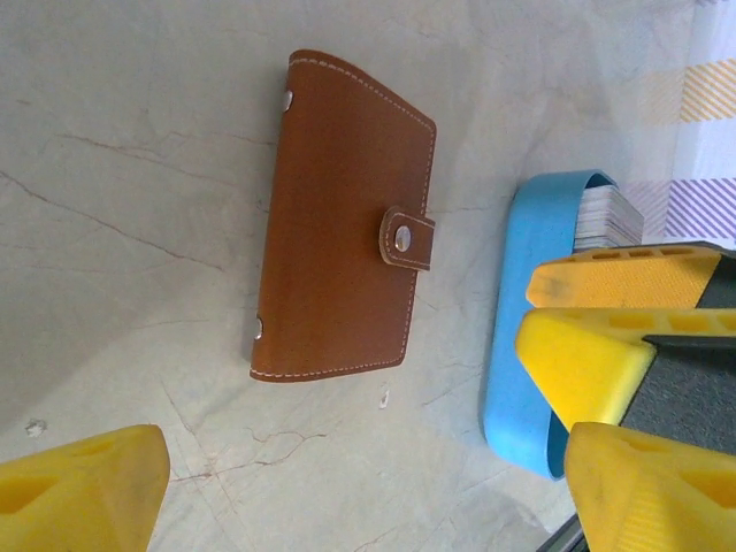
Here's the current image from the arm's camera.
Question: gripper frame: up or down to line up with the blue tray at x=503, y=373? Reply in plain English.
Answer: In the gripper frame, the vertical direction toward the blue tray at x=503, y=373 is down.

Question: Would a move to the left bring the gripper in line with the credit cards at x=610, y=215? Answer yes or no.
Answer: no

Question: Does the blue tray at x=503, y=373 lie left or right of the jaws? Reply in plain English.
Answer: In this image, the blue tray at x=503, y=373 sits on the gripper's right.

